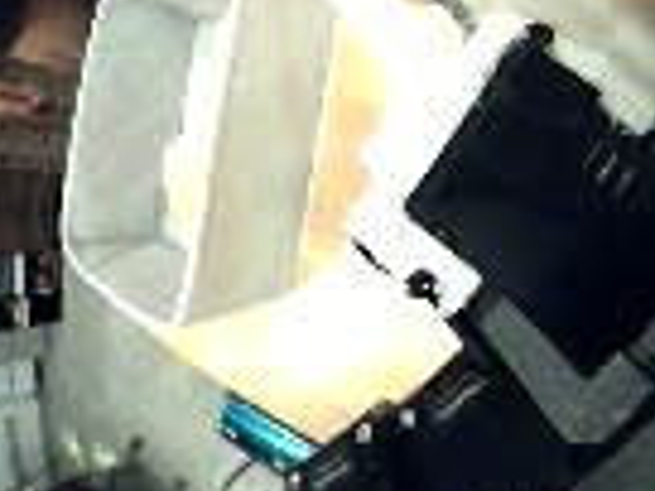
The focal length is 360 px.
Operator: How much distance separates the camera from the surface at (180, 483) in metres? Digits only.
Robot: 1.746
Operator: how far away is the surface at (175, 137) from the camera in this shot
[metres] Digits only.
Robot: 0.446
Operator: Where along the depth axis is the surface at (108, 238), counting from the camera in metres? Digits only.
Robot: 0.400
